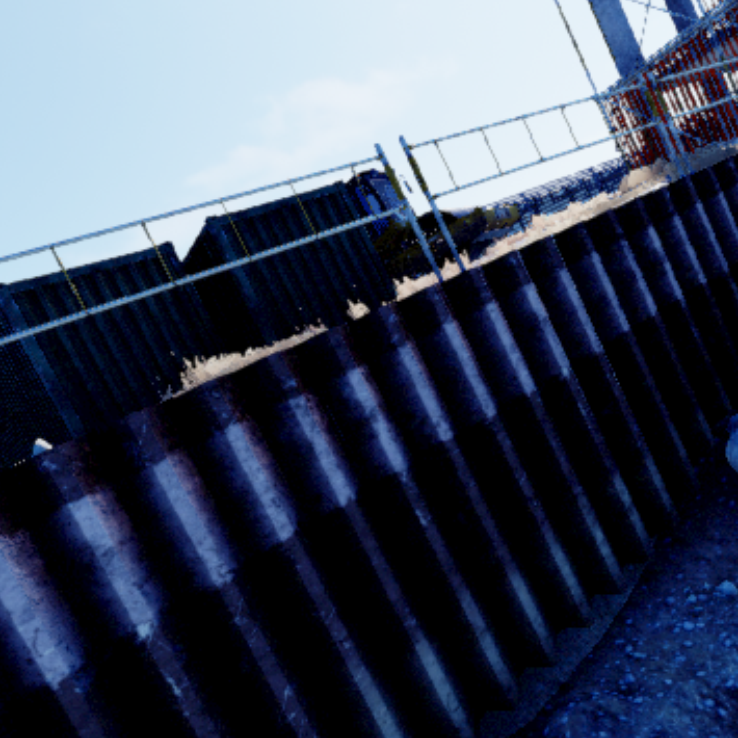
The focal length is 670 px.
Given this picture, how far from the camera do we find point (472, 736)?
5059 millimetres

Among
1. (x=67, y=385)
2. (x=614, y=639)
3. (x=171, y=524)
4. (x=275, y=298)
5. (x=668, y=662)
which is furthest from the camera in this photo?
(x=275, y=298)

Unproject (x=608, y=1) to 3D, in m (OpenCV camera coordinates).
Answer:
(7.64, -11.63, 20.32)

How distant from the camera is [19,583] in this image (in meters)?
4.18

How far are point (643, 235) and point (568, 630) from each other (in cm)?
422

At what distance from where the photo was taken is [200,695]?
4.42 meters

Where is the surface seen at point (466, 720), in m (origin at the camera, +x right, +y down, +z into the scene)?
(0.78, 2.74, 5.07)

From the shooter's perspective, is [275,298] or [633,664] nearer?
[633,664]

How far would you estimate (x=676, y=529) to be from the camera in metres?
6.30

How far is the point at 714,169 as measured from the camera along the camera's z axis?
7895mm

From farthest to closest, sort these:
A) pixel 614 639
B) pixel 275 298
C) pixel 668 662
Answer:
pixel 275 298
pixel 614 639
pixel 668 662

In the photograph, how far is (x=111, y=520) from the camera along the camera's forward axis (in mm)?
4460

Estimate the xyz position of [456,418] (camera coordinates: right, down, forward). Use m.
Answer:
(0.79, 0.44, 5.70)

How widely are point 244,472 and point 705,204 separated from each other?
6.39 m

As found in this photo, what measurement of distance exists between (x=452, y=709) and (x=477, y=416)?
233 cm

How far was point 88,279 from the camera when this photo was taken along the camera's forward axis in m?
10.4

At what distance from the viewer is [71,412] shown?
9687mm

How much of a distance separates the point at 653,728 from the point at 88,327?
881cm

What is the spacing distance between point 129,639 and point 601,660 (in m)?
3.62

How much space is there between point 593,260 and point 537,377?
4.67 feet

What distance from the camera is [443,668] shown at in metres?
5.12

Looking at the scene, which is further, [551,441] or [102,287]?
[102,287]

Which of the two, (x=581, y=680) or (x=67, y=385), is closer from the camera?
(x=581, y=680)
